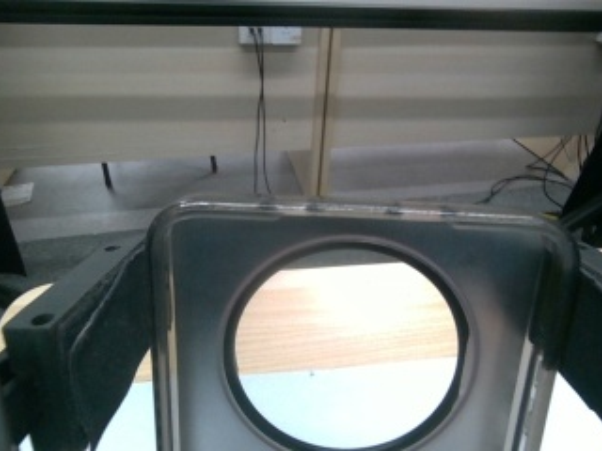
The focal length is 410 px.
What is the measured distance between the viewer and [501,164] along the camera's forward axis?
1869 mm

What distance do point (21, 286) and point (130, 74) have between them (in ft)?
2.236

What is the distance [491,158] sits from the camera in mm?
1908

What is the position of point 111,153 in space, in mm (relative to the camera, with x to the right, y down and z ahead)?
(-582, -223, 1248)

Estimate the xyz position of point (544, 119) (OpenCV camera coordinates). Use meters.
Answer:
(0.908, -0.396, 1.518)

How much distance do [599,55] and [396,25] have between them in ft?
3.418

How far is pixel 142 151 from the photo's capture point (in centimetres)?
126.2

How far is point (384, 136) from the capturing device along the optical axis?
1.428 meters

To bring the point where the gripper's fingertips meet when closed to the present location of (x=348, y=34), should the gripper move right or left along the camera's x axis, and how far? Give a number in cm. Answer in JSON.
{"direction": "right", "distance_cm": 13.3}

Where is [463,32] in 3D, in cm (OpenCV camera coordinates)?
(50.6, -60.0, 126.6)

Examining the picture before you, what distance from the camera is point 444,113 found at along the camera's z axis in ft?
4.669

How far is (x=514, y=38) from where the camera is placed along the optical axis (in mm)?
1309

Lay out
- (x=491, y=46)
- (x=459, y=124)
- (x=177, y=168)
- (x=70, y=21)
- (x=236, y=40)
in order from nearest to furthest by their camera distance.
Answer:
(x=70, y=21)
(x=236, y=40)
(x=491, y=46)
(x=459, y=124)
(x=177, y=168)

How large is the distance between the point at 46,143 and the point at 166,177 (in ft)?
1.879

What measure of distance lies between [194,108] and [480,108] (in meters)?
0.978

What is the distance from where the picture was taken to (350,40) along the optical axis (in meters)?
1.217

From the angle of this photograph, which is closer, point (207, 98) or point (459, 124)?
point (207, 98)

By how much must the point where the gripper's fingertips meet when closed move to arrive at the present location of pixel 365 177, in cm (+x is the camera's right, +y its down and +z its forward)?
(26.4, -20.9, 161.0)

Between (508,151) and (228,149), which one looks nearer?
(228,149)

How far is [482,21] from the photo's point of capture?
0.834 meters

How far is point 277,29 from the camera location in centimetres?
113.2

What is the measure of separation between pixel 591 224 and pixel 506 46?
63.0 cm

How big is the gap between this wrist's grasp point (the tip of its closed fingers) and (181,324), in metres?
0.047

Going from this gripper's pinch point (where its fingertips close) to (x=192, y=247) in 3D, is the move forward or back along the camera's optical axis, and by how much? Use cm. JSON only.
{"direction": "back", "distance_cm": 3.6}

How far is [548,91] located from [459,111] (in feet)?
1.093

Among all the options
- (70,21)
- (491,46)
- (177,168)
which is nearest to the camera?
(70,21)

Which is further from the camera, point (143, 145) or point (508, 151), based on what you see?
point (508, 151)
